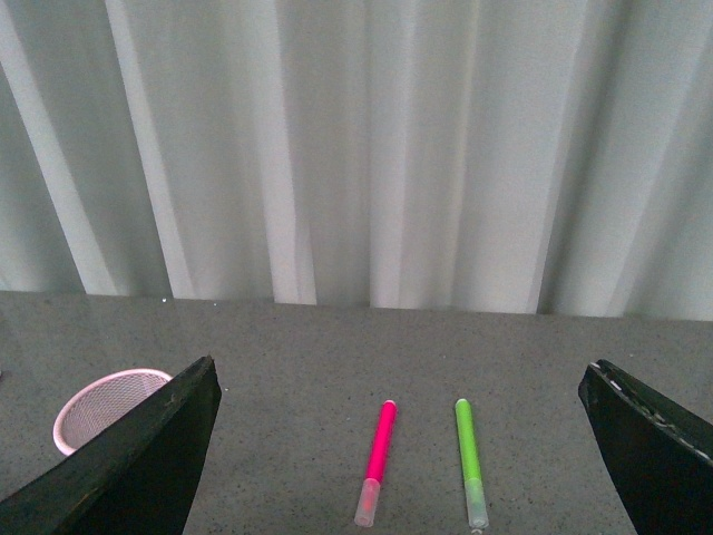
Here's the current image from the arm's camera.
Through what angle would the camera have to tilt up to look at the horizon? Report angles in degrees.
29°
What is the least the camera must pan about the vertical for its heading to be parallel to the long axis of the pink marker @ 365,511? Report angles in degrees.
14°
